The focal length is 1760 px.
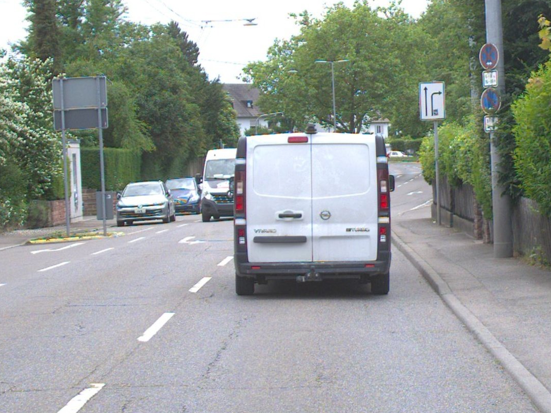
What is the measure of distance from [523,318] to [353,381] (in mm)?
4839

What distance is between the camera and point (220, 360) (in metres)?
14.1

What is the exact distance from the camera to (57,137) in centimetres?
5380

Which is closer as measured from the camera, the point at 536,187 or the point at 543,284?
the point at 543,284

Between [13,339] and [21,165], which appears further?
[21,165]

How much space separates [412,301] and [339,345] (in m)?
5.04

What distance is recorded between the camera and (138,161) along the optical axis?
77870mm

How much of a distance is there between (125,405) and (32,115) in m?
39.1

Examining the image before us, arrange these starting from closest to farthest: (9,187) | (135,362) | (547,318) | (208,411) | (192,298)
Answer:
(208,411), (135,362), (547,318), (192,298), (9,187)

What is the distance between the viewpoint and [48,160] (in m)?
54.0

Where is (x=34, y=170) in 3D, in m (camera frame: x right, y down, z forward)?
(-6.88, -1.01, 50.30)

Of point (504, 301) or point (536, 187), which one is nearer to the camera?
point (504, 301)

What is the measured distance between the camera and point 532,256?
84.8 feet

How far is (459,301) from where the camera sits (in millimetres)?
19801

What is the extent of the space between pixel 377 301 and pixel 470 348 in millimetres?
5309

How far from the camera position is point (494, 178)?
3003 centimetres

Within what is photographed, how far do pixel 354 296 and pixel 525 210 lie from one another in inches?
235

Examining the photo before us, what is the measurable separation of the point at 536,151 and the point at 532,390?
34.2 ft

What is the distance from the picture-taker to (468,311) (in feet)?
60.8

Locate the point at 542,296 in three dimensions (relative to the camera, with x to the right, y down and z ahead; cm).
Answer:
(296, 99, 1938)

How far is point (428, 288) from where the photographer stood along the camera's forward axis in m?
22.1

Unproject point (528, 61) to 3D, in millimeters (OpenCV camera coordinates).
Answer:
(3854, -2196, 26673)

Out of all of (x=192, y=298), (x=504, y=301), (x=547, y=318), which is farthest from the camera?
(x=192, y=298)
